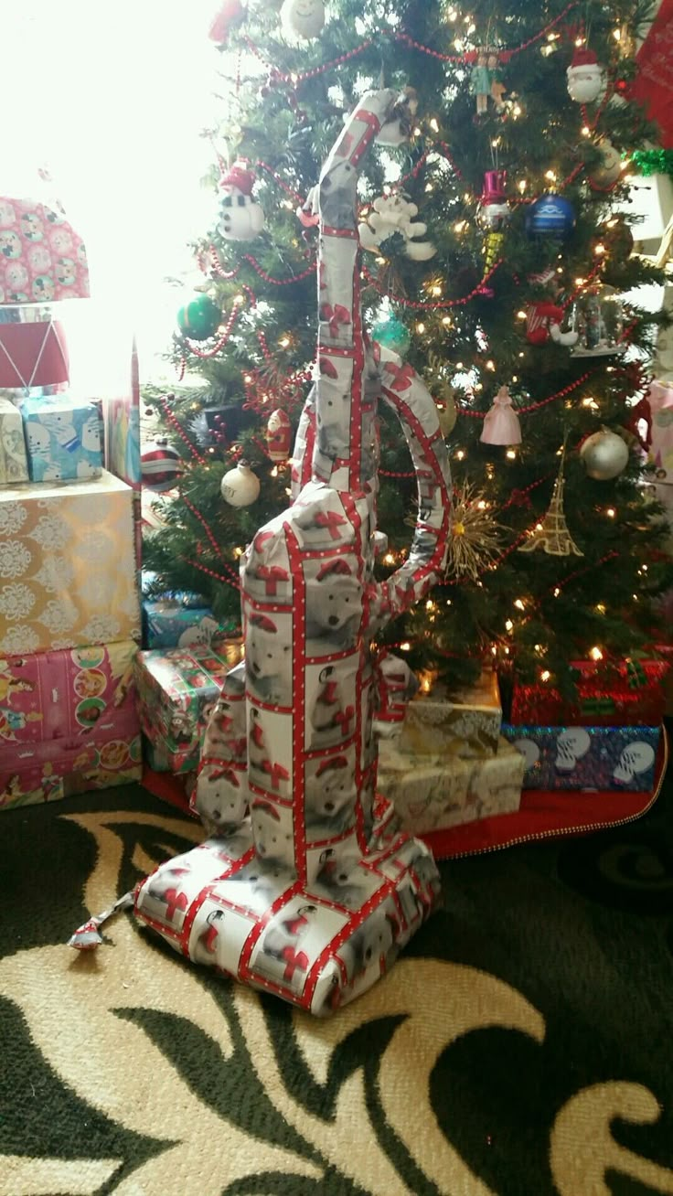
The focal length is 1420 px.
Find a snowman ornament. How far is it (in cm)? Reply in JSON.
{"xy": [240, 206], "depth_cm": 186.2}
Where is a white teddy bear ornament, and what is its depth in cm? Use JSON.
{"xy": [393, 224], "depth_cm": 183.5}
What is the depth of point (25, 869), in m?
1.839
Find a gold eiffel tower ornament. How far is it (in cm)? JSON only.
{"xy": [553, 525], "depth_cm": 192.1}
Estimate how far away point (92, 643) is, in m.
1.984
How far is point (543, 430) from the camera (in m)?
1.974
